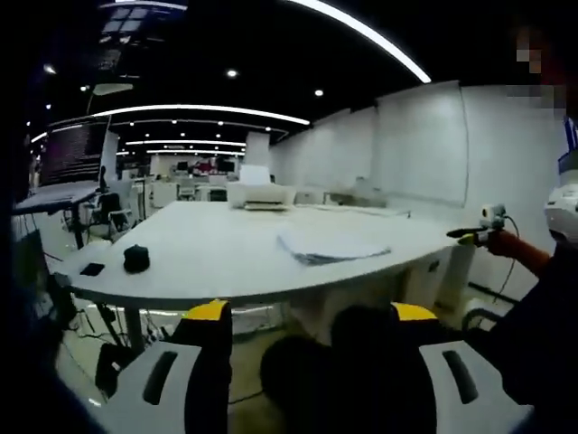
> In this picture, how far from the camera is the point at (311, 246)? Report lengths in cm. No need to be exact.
53 cm
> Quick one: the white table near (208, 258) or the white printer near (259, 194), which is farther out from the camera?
the white printer
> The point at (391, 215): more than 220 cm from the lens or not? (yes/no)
no
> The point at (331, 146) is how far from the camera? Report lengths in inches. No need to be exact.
164 in
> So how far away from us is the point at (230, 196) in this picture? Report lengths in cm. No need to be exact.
102 cm
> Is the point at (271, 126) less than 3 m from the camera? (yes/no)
no
